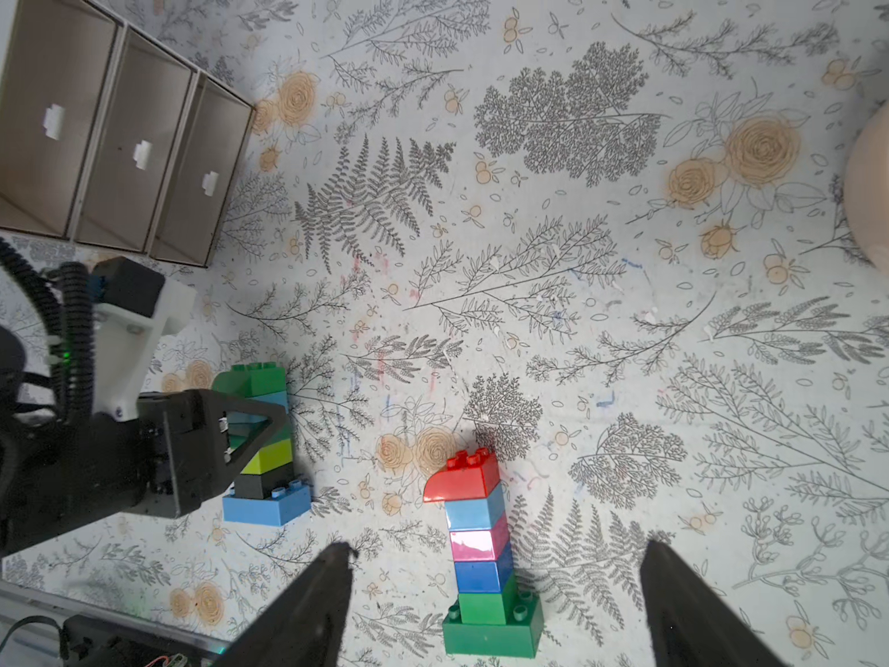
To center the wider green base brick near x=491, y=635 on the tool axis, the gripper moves 0.4cm to the left and 18.6cm down.
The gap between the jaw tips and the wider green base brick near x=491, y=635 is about 20.4cm.
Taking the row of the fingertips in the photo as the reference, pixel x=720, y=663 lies below it.
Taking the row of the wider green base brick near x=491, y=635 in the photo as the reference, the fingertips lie above it.
